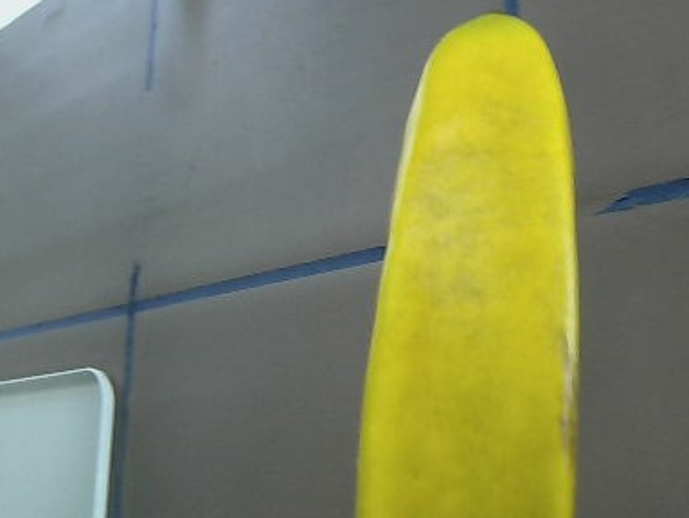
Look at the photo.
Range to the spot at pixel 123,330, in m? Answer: 0.74
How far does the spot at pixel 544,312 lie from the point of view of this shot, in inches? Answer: 5
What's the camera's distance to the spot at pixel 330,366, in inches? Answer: 22
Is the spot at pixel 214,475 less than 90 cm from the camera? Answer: yes
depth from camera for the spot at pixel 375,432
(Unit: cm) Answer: 13
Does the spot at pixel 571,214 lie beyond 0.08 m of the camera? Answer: yes
